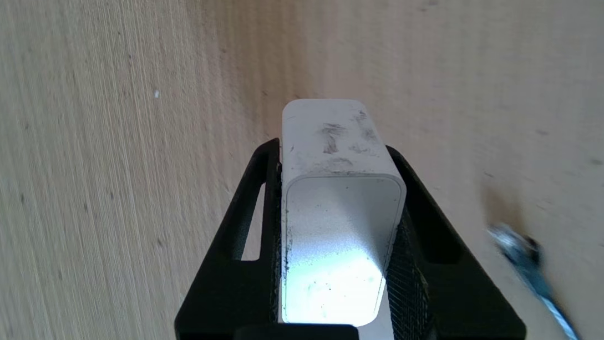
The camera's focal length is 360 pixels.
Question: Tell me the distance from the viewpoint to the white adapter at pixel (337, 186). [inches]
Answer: 3.5

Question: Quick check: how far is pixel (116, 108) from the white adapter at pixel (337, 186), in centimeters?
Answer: 11.9

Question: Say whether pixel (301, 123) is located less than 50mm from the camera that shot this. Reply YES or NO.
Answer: NO.

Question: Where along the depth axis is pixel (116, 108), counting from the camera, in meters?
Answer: 0.160

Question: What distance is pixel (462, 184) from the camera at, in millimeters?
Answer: 182

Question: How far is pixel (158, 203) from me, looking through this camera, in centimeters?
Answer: 17.1

